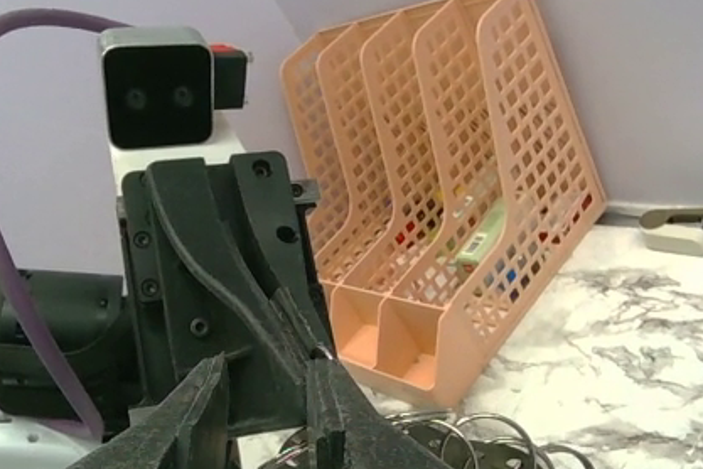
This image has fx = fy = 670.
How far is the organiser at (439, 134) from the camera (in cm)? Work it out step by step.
True size ≈ 38.6 cm
Edges: (401, 10), (493, 354)
Apparent size = sqrt((493 - 401)^2 + (354 - 10)^2) = 356 px
Depth = focal length * true size / apparent size = 670 * 38.6 / 356 = 72.6 cm
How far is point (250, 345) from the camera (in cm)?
21.2
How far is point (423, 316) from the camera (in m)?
0.647
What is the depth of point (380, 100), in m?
0.735
